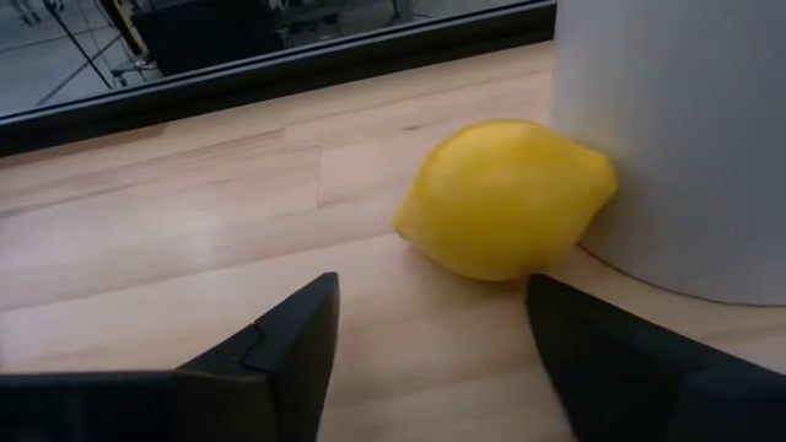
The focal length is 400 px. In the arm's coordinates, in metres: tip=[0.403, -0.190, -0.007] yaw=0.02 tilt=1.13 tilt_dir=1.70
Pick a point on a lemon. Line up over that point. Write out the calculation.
Lemon: at (511, 189)
Going straight down, the gripper lands at: (428, 294)
Error right in the image ~ 0.023 m
Error up in the image ~ 0.004 m
Image right, in the arm's axes = (cos(yaw), sin(yaw)) = (cos(0.02), sin(0.02)) = (1.000, 0.020)
Image up, in the arm's axes = (-sin(yaw), cos(yaw)) = (-0.020, 1.000)
Move = error right * image right + error up * image up = 0.023 * (1.000, 0.020) + 0.004 * (-0.020, 1.000) = (0.023, 0.004) m
New position = tip + move = (0.403, -0.190) + (0.023, 0.004) = (0.426, -0.186) m
Length of the move = sqrt(0.023**2 + 0.004**2) = 0.023 m
Lined up to begin with (within 0.02 m)? 0.023 >= 0.02, so no
